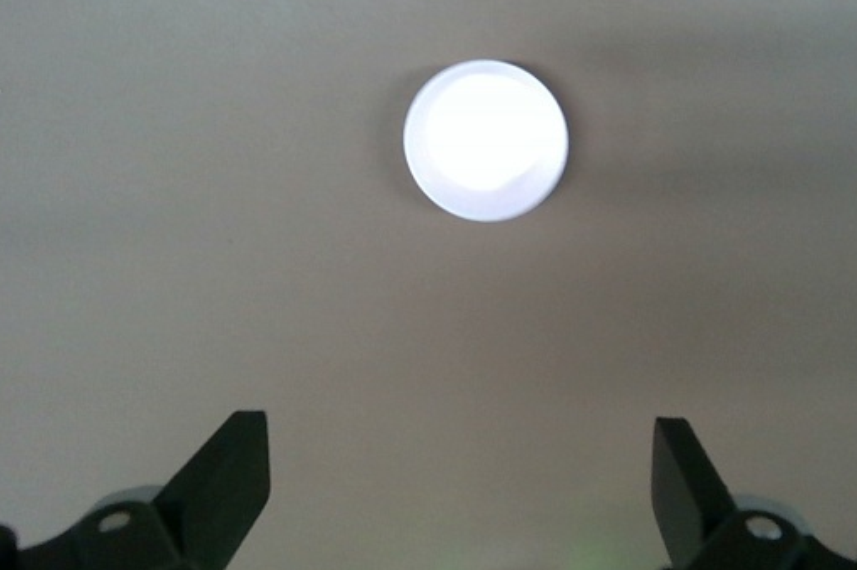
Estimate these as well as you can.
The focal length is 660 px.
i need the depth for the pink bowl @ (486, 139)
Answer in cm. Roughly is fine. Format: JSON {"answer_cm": 51}
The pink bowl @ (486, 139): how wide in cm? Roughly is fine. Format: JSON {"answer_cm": 13}
